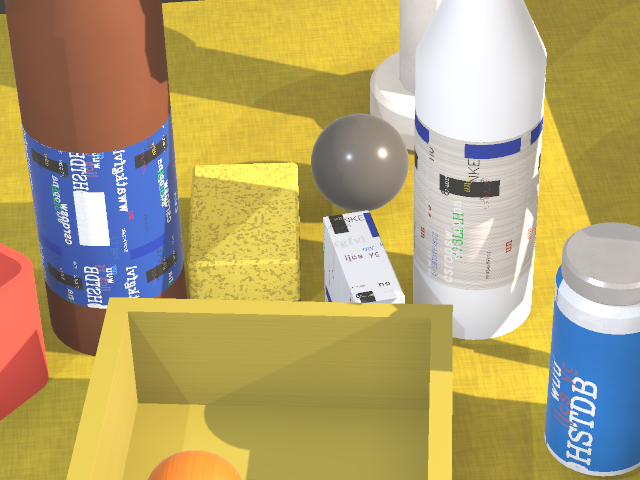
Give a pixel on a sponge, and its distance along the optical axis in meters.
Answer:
(244,232), 1.177 meters

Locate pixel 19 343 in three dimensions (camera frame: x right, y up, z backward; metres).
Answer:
(-0.178, -0.061, -1.089)

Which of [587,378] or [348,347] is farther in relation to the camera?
[348,347]

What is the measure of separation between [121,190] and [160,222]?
0.04 m

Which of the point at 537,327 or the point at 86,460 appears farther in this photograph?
the point at 537,327

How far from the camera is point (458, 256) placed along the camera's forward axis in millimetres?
1113

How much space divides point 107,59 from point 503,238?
264mm

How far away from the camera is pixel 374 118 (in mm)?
1235

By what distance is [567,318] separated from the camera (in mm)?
993

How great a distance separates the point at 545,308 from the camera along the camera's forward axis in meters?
1.17

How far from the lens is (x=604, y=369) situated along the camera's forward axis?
1.00 m

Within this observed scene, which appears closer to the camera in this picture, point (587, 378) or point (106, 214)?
point (587, 378)

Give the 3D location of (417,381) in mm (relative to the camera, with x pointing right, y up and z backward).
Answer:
(57, -83, -1082)

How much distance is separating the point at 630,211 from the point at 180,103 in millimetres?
347

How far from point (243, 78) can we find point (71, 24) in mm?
402

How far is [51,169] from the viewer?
1066mm

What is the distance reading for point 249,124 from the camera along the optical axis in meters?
1.35

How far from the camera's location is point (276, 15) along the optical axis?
1470mm
